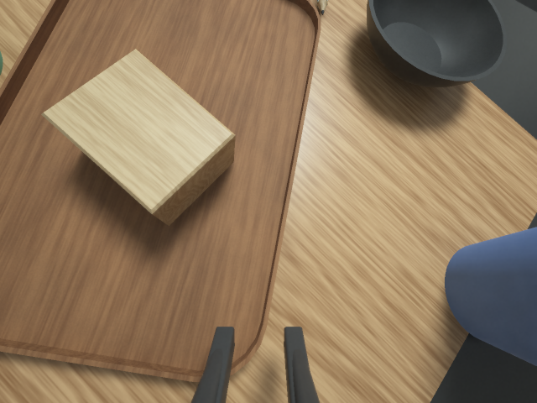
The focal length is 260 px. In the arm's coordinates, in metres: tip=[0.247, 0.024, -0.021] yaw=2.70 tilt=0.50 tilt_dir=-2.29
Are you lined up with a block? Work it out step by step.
Block: pixel (146, 135)
Where the gripper would land: (253, 324)
Gap right in the picture ≈ -0.054 m
Gap up in the picture ≈ 0.086 m
Picture right, in the arm's axes = (cos(yaw), sin(yaw)) = (cos(2.70), sin(2.70)) = (-0.904, 0.427)
Picture up, in the arm's axes = (-sin(yaw), cos(yaw)) = (-0.427, -0.904)
Move = gap right × picture right + gap up × picture up = -0.054 × (-0.904, 0.427) + 0.086 × (-0.427, -0.904) = (0.012, -0.101) m
Goal = tip + move = (0.247, 0.024) + (0.012, -0.101) = (0.259, -0.077) m
Length of the move = √(0.012² + (-0.101)²) = 0.102 m
Lined up (within 0.02 m)? 0.102 ≥ 0.02, so no
